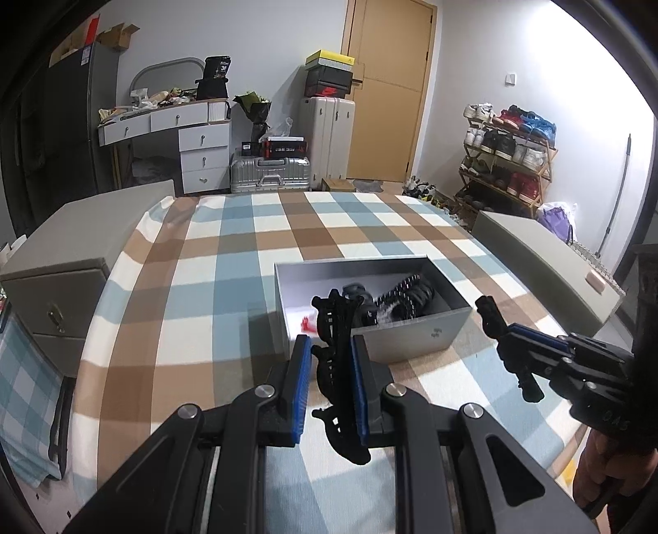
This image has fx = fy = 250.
How far away from the viewer does point (x=344, y=153) sit, in cm? Roughly is fine.
161 centimeters
Point (x=380, y=234) — depth, in cm? Roughly is fine.
46 centimeters
Camera-to-point (x=179, y=116) range, in cm? Roughly is fine.
110 centimeters
Along the viewing direction, how far away is point (x=505, y=155), in cm? Roughly is fine.
112 centimeters
Does point (x=374, y=174) appear closer to the camera than point (x=507, y=231) in this picture?
no
